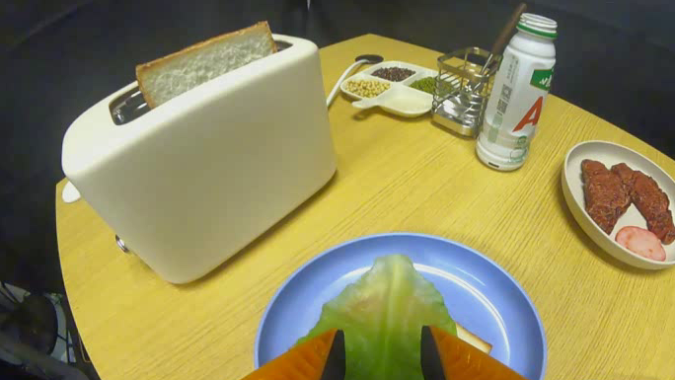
**Would you say the bottle at [516, 95] is behind the toaster at [209, 155], depth-wise, from the camera's view? (Y/N)**
Y.

**Estimate the real-world distance between the toaster at [209, 155] and the bottle at [516, 95]. In inches, please.**
Approx. 11.0 in.

**Give me the depth of the point at [324, 122]. In inches, please.**
Approx. 10.6 in.

**Which one is more distant from the lens: the point at [210, 146] or the point at [632, 99]?**
The point at [632, 99].

**Which of the point at [395, 203] and the blue plate at [495, 291] is at the greater distance from the camera?**
The point at [395, 203].

**Can you tell me whether the point at [385, 153] or the point at [247, 88] is closer to the camera?**
The point at [247, 88].

